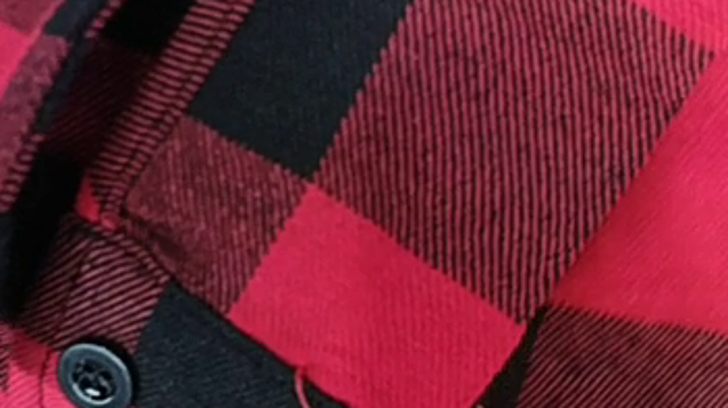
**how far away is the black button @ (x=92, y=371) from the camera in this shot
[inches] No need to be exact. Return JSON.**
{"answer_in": 4}

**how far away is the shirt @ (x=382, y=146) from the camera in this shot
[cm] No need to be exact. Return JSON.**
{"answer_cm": 8}

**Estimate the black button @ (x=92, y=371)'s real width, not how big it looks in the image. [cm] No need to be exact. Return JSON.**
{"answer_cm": 1}

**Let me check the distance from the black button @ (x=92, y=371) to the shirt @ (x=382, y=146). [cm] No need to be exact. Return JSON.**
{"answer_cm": 5}

